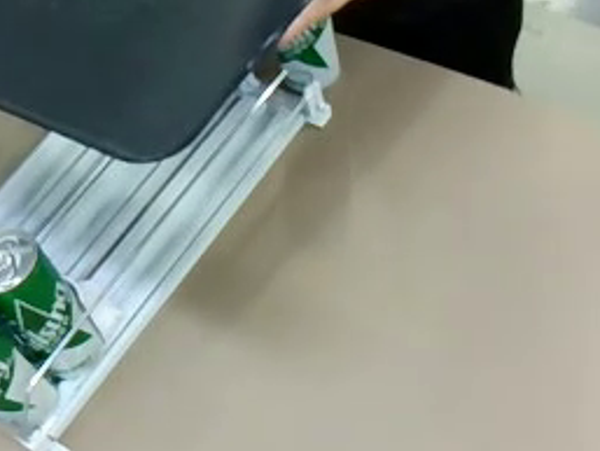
Operator: What's the z-distance of the spot at pixel [129, 22] from the camera (centimetres)? Tell me briefly.
Robot: Approximately 57.1 cm.
Operator: Point to the table, then give the depth in centimetres.
Robot: [505, 358], 58.7 cm
Operator: Next, the distance between the spot at pixel [577, 272] and the spot at pixel [444, 407]. Give it in centimetres. Tell me briefly.
Robot: Around 14.7 cm, point to point.
